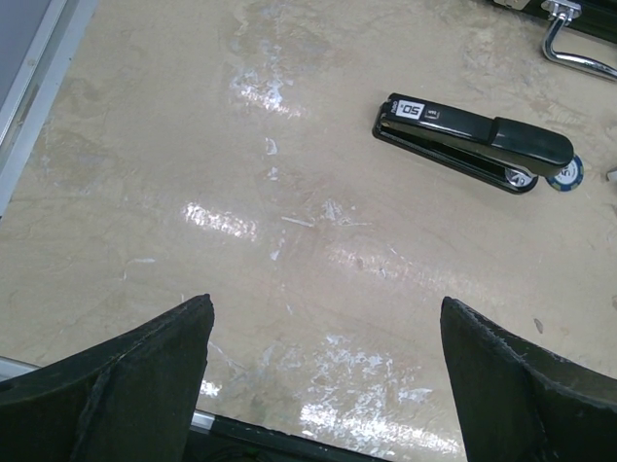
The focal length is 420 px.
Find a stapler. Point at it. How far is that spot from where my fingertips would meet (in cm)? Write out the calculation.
Where the fingertips would meet: pixel (326, 305), depth ≈ 14.8 cm
Stapler: pixel (504, 151), depth ≈ 30.8 cm
Ahead = object depth - fingertip depth = 30.8 - 14.8 = 16.0 cm
Right of the fingertips ≈ 12.3 cm
Down from the fingertips ≈ -8.8 cm
Distance = √(ahead² + right² + down²) = √(16.0² + 12.3² + (-8.8)²) = 22.0 cm
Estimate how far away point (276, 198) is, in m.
0.34
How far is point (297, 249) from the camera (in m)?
0.34
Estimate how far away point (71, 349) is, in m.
0.30
